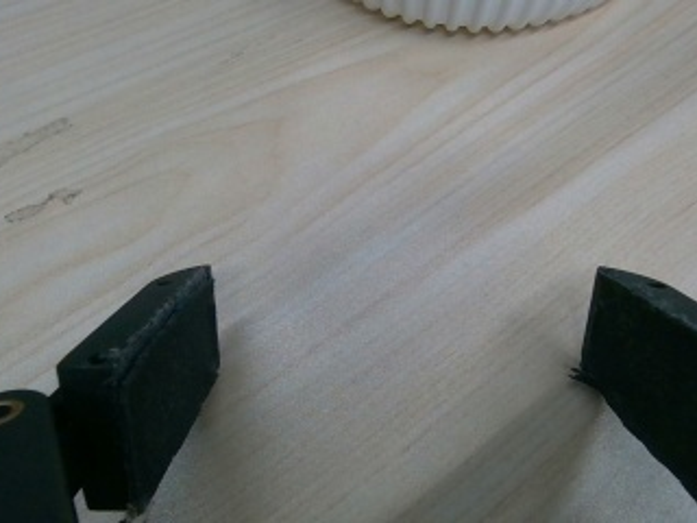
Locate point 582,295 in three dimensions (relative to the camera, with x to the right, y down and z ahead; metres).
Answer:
(0.057, 0.008, 0.114)

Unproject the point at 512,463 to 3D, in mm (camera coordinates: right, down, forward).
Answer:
(34, 42, 97)

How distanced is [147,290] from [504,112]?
114mm

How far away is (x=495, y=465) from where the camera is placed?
0.097 m

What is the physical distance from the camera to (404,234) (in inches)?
4.85

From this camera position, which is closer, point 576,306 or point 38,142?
point 576,306

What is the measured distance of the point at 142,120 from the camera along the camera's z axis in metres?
0.142

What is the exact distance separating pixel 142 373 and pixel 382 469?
0.055 m

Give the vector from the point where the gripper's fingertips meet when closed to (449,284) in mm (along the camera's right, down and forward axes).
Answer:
(13, -2, 3)

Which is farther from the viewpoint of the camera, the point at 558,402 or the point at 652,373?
the point at 558,402

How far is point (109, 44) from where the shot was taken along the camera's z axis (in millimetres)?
158

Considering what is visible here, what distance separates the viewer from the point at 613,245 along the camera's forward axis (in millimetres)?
120

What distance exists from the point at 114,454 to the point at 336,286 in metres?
0.064

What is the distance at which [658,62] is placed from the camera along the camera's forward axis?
152 millimetres

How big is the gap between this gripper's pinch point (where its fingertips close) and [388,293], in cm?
0.3

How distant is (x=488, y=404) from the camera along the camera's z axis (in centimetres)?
10.3

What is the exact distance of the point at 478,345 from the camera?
109mm

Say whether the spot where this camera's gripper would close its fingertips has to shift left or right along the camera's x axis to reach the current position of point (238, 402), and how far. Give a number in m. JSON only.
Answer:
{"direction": "left", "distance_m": 0.036}

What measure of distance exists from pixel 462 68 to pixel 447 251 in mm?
68

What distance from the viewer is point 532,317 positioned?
0.112 m

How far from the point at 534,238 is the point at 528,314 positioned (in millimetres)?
22

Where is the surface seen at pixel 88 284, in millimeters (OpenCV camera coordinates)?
(-65, 6, 118)

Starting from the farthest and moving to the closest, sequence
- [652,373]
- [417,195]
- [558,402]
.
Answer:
[417,195] > [558,402] > [652,373]

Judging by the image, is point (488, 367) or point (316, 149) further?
point (316, 149)

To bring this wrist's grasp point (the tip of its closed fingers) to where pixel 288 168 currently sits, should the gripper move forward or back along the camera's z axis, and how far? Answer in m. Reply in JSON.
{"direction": "forward", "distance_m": 0.020}

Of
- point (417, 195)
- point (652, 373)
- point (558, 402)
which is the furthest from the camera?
point (417, 195)

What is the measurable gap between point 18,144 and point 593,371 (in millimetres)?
164
